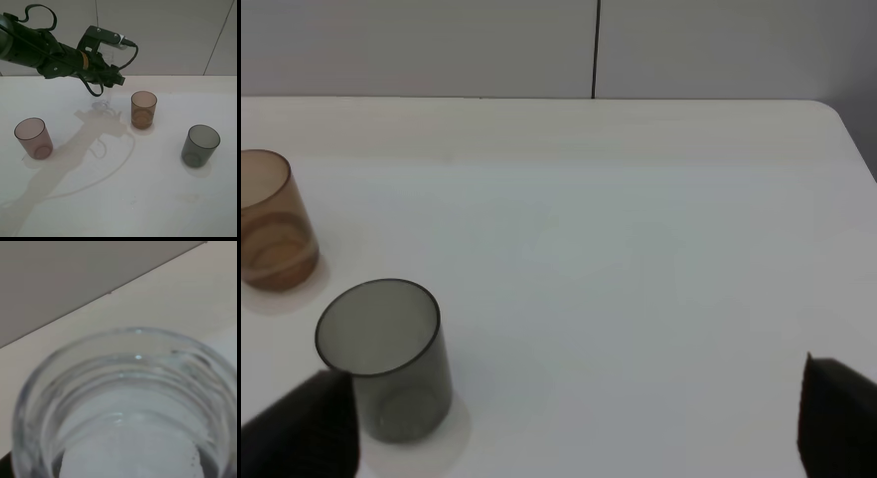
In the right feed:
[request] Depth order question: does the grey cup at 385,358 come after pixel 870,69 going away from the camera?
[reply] no
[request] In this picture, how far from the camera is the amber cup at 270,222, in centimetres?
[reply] 38.6 cm
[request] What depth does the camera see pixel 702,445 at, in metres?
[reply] 0.352 m
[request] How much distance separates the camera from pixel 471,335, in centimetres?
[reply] 40.6 cm
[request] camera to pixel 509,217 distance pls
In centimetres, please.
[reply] 49.9 cm
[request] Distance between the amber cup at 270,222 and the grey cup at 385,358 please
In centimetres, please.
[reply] 14.6 cm
